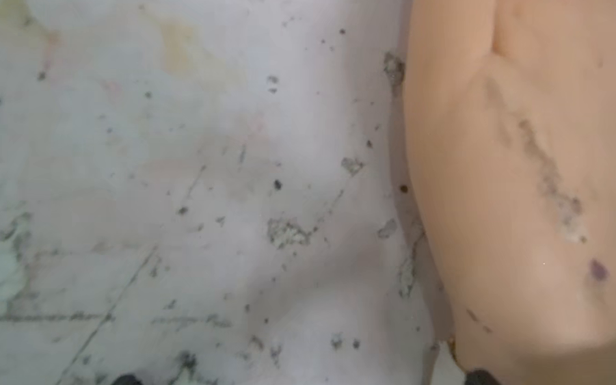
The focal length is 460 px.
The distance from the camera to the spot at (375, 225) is 125 mm.
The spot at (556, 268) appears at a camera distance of 101 mm.
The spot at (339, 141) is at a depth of 116 mm.
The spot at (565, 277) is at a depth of 101 mm.
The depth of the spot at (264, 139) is 107 mm.
